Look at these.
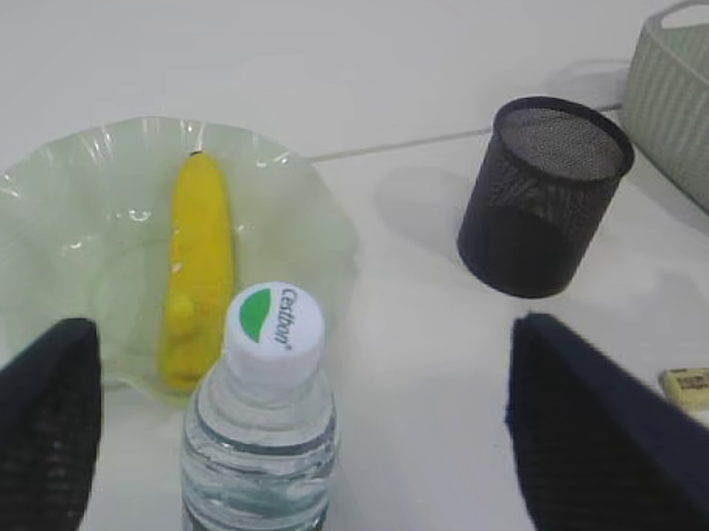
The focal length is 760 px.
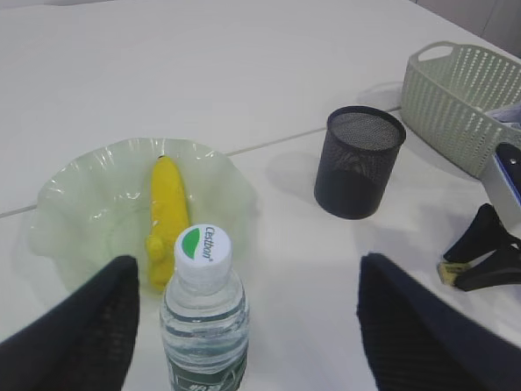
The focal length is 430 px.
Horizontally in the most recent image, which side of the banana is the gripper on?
right
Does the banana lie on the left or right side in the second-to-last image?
left
